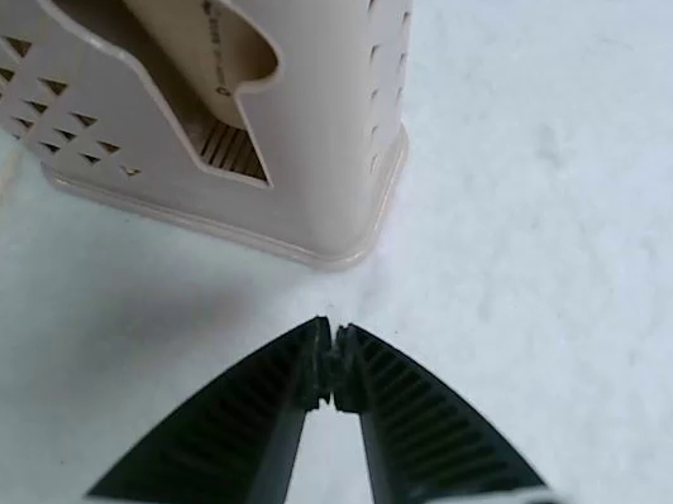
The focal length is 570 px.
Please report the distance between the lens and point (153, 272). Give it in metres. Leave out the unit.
0.22

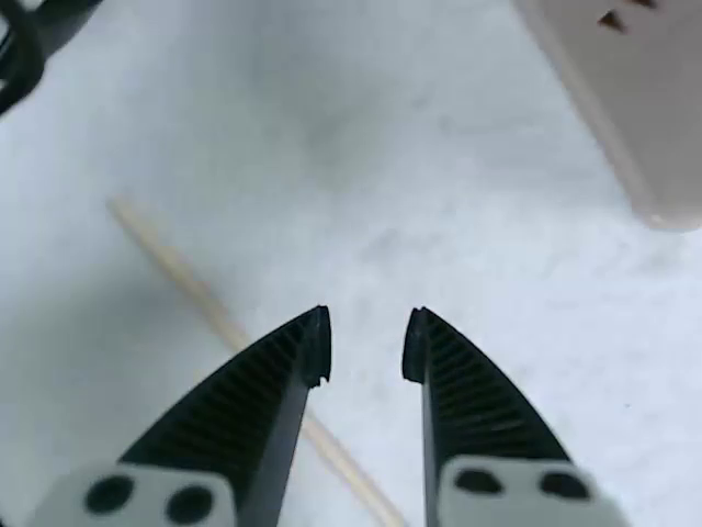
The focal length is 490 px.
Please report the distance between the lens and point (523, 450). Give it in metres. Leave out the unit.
0.08

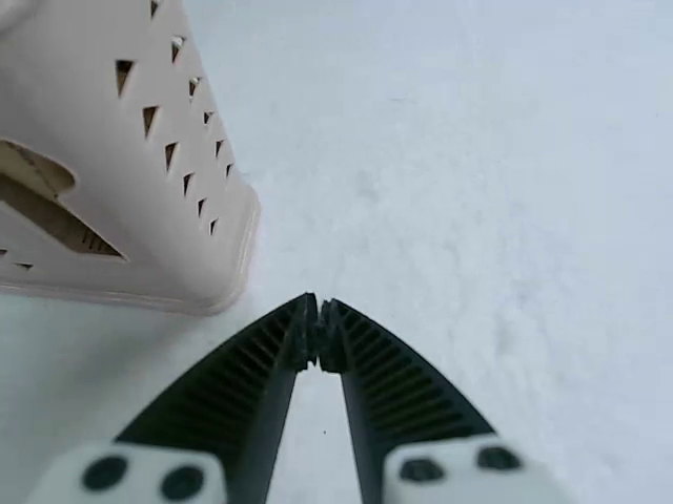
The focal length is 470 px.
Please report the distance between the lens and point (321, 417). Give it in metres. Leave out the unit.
0.20

